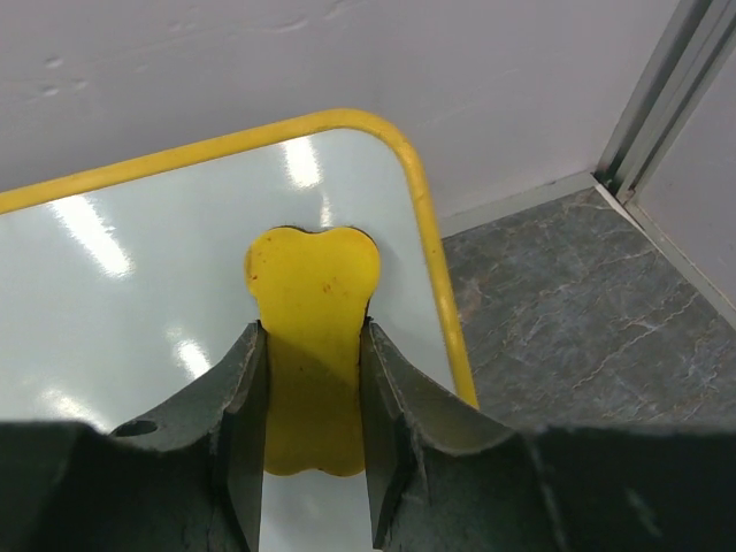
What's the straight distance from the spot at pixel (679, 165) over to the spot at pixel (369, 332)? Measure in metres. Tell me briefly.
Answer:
As the crow flies, the spot at pixel (679, 165) to the spot at pixel (369, 332) is 0.348m.
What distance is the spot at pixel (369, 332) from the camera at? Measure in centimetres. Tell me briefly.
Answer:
The spot at pixel (369, 332) lies at roughly 13.2cm from the camera.
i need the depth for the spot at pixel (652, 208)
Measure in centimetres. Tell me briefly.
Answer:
From the viewpoint of this photo, the spot at pixel (652, 208) is 40.7cm away.
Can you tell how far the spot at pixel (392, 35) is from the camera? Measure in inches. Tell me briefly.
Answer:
The spot at pixel (392, 35) lies at roughly 10.2in from the camera.
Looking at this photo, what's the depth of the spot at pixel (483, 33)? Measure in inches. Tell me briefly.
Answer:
Along the camera's viewing axis, the spot at pixel (483, 33) is 11.1in out.
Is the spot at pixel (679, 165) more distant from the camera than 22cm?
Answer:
yes
